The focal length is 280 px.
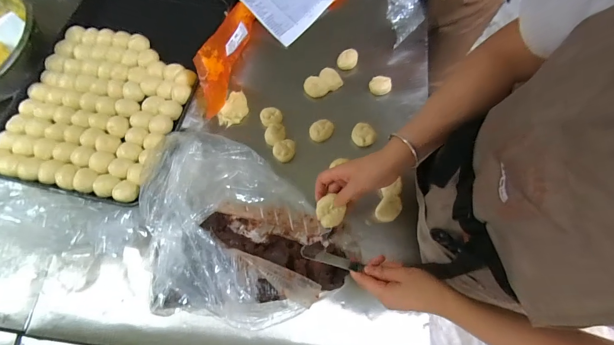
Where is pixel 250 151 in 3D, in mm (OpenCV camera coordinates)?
(-126, -48, 639)

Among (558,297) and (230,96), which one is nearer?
(558,297)

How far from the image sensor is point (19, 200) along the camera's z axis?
533 mm

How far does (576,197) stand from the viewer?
0.670 feet

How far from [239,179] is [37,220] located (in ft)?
1.224

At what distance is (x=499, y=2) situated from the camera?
0.777m

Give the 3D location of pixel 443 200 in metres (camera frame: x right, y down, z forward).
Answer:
(0.210, 0.044, 0.435)

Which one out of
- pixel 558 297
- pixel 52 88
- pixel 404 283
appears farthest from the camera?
pixel 52 88

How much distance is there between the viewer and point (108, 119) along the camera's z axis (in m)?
0.655

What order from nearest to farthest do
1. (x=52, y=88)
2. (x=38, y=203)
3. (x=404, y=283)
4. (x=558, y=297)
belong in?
(x=558, y=297)
(x=404, y=283)
(x=38, y=203)
(x=52, y=88)

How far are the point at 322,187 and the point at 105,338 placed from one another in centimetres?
53.8

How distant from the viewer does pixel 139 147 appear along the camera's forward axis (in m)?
0.634

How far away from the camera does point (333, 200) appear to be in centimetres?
48.0

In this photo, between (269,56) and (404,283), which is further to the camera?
(269,56)

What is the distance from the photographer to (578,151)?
20.0 centimetres

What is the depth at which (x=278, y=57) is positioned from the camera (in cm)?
80.4

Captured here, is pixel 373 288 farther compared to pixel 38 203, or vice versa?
pixel 38 203

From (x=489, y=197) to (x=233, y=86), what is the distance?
697mm

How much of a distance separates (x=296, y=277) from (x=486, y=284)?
305mm

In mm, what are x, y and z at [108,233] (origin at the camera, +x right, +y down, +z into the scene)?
(-390, 120, 556)

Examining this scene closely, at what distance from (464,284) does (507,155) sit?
0.267m

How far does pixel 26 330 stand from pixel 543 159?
2.921 feet

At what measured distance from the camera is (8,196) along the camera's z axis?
539 mm
